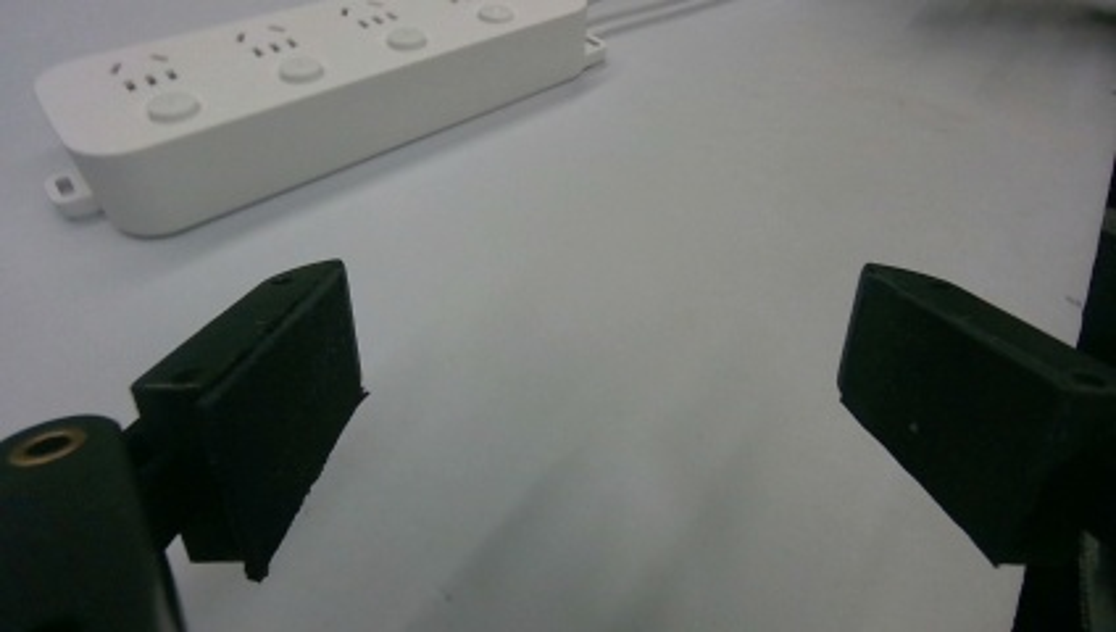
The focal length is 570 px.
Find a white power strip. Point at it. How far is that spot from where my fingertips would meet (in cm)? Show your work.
Where the fingertips would meet: pixel (609, 348), depth ~ 11.2 cm
White power strip: pixel (214, 114), depth ~ 17.7 cm
Forward = object depth - fingertip depth = 17.7 - 11.2 = 6.5 cm
Right of the fingertips ~ -11.7 cm
Down from the fingertips ~ -6.9 cm
Distance = sqrt(forward**2 + right**2 + down**2) = sqrt(6.5**2 + (-11.7)**2 + (-6.9)**2) = 15.1 cm
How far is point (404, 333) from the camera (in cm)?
16.3
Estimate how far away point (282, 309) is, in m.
0.08
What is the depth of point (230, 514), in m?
0.07
